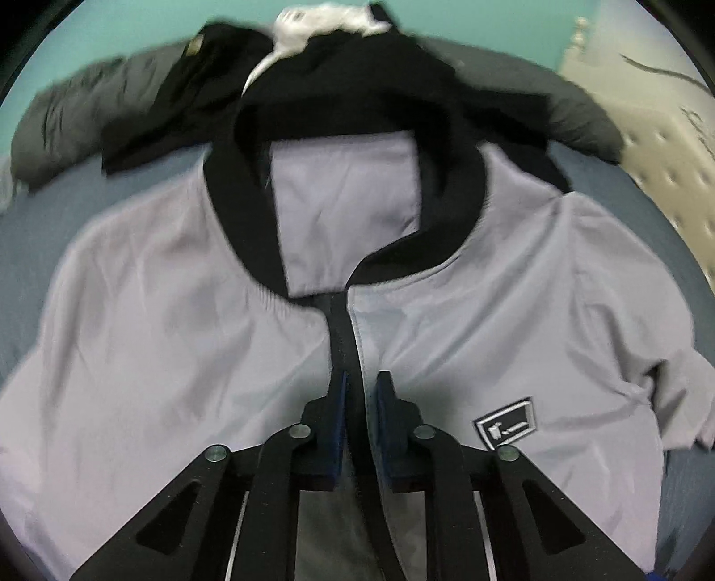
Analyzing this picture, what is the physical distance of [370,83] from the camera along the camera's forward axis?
4.89 inches

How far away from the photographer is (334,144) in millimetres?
143

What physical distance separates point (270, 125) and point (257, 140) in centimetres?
1.2

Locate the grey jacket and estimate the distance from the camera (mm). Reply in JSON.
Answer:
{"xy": [188, 322], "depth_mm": 138}

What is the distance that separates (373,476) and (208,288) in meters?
0.14

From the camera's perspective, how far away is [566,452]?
0.359 ft

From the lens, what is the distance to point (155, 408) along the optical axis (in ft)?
0.36

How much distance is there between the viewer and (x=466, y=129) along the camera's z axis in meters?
0.13

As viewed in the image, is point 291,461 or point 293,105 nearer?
point 291,461

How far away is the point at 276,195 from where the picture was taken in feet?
0.49

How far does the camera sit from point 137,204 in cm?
13.9

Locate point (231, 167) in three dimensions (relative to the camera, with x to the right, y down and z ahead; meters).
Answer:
(-0.071, -0.081, 0.134)

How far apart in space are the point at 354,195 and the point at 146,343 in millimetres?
149

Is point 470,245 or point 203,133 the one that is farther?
point 203,133

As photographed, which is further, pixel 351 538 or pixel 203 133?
pixel 203 133

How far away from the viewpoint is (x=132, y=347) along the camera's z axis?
12.0cm

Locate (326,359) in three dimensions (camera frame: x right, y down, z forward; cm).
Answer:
(-1.4, 2.6, 13.6)

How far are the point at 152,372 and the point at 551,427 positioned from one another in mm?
233
